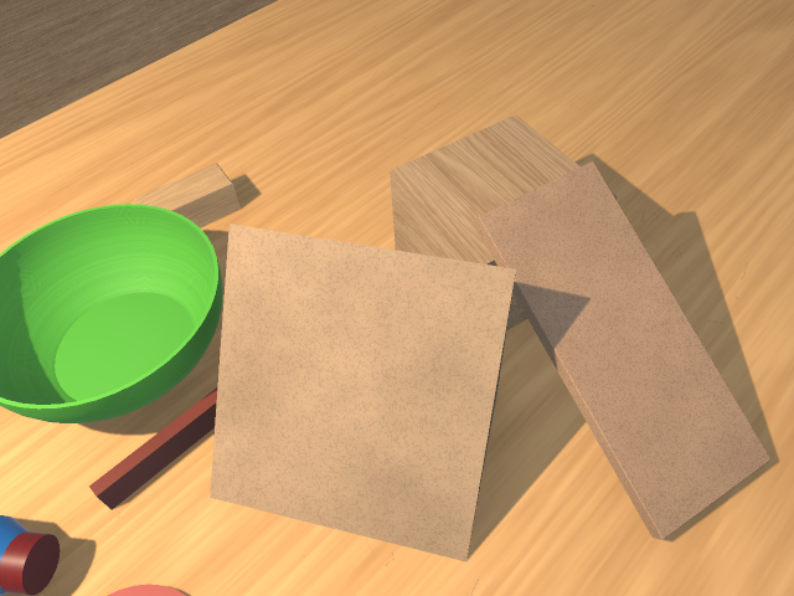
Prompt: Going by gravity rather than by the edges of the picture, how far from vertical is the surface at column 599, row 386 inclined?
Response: 61°

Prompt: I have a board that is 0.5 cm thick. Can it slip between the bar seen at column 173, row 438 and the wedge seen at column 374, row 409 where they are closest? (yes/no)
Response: yes

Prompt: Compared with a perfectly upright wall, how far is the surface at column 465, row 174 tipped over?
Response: 90°

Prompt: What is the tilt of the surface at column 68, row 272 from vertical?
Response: 33°

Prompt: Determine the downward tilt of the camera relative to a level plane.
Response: 52°

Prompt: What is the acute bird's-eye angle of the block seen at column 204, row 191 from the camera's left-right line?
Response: 34°

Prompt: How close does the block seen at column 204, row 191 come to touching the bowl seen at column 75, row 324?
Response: 2.6 cm

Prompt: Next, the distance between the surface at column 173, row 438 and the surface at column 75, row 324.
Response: 13.7 cm

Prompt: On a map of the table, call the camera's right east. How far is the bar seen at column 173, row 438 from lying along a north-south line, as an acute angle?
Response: 49°

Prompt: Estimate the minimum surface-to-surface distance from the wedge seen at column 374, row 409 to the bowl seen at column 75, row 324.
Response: 2.1 cm

